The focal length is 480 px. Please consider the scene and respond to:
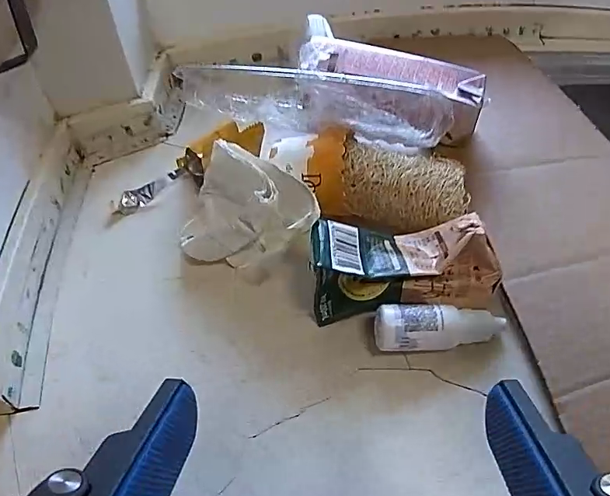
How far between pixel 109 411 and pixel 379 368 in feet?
0.516

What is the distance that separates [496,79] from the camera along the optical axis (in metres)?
0.421

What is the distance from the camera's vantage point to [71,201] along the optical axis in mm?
383

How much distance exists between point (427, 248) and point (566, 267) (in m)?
0.095

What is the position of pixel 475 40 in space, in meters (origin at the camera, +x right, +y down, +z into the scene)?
(0.190, -0.239, 0.486)

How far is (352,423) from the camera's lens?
9.18 inches

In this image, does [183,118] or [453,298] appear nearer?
[453,298]

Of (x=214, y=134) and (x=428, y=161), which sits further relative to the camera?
(x=214, y=134)

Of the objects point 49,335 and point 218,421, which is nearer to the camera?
point 218,421

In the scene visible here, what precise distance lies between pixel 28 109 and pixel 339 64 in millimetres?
268

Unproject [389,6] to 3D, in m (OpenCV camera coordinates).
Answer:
(0.090, -0.269, 0.480)

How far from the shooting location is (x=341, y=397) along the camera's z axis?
0.244 meters

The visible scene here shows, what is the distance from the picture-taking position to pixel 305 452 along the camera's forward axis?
226 millimetres

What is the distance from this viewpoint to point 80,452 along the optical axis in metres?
0.236

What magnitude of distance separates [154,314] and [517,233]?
0.240 m

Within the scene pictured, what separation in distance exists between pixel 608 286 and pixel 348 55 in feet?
0.791

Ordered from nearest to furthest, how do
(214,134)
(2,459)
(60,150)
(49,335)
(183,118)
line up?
(2,459), (49,335), (214,134), (60,150), (183,118)

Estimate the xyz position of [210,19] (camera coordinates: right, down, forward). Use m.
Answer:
(-0.103, -0.243, 0.464)

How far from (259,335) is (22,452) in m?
0.168

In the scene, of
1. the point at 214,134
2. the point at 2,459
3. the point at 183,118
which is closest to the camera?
the point at 2,459

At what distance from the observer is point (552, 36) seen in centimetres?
50.2

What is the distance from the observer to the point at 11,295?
0.283 meters

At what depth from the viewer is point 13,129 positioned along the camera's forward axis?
331 millimetres
